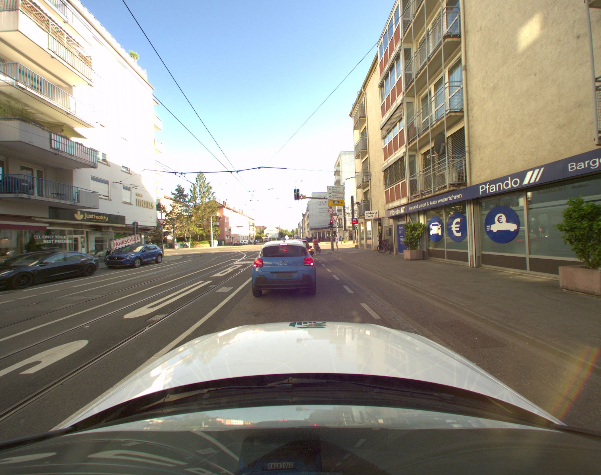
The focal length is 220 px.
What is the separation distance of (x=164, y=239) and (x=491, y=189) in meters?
69.8

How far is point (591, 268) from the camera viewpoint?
14.5 ft

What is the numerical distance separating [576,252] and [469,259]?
12.7ft

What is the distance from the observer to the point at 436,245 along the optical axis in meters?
11.4

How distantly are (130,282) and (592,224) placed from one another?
13310 mm

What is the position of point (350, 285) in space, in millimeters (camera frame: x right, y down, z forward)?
(1438, 1547, 7131)

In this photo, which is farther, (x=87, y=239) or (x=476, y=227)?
(x=87, y=239)

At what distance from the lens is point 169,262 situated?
17.8 meters

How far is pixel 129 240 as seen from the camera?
72.8 feet

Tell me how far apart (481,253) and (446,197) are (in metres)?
2.41

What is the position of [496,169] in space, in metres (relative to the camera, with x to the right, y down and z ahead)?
(6.16, -2.11, 7.22)

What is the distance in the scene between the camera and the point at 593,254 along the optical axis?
4487 mm

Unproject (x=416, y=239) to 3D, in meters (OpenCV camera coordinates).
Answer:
(5.65, 0.15, 11.33)

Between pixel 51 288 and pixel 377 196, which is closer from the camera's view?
pixel 51 288

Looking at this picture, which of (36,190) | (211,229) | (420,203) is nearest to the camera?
(420,203)

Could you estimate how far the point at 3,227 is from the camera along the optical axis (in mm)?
10825

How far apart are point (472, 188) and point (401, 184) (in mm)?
4916

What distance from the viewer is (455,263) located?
30.5ft

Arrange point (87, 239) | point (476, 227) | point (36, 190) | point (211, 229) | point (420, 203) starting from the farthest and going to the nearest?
1. point (211, 229)
2. point (87, 239)
3. point (36, 190)
4. point (420, 203)
5. point (476, 227)

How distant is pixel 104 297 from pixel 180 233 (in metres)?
56.3

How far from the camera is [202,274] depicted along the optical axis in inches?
400

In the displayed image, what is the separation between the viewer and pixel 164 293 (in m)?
6.65

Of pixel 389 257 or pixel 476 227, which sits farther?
pixel 389 257
